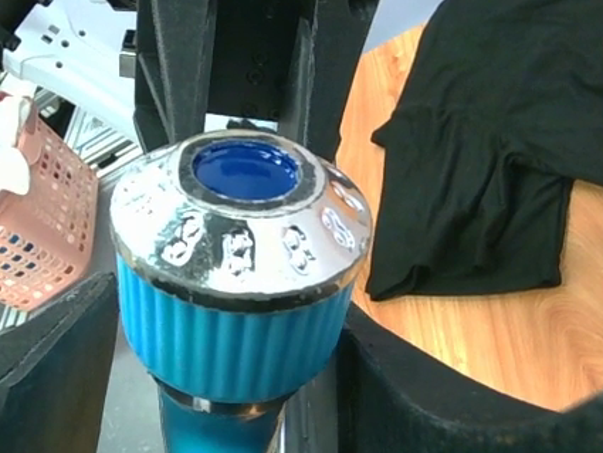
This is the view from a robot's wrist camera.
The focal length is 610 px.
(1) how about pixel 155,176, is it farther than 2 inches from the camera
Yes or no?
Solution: Yes
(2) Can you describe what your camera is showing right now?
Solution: A shiny silver and blue knob-like object with a ribbed side is held up close between dark gripper parts. Behind it, a black garment lies on a wooden surface to the right. A pink perforated basket is at the left edge.
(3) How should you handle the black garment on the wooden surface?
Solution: Pinch a fold or edge of the fabric and lift it gently, since it is soft and will droop.
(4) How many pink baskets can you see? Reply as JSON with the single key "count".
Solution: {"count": 1}
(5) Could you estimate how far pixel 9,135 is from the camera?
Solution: Around 31.2 inches
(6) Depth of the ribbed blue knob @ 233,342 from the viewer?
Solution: Around 3.2 inches
